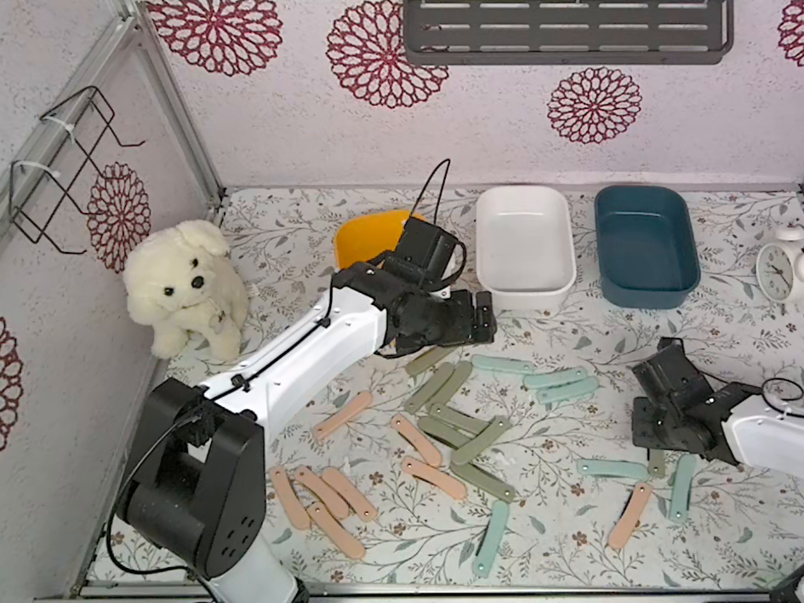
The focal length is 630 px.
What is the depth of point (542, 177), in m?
1.266
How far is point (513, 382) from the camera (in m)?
0.974
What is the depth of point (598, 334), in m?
1.033
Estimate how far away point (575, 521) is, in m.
0.848
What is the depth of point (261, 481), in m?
0.478
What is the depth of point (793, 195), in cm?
123.9
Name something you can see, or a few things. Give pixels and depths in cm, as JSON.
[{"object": "white twin-bell alarm clock", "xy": [784, 272], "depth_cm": 103.3}, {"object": "teal plastic storage box", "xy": [644, 232], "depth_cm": 121.3}]
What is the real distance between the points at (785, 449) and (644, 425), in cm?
27.3
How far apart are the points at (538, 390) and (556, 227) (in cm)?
32.5
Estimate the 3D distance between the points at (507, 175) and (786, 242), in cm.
52.0
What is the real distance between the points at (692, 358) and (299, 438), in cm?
61.4
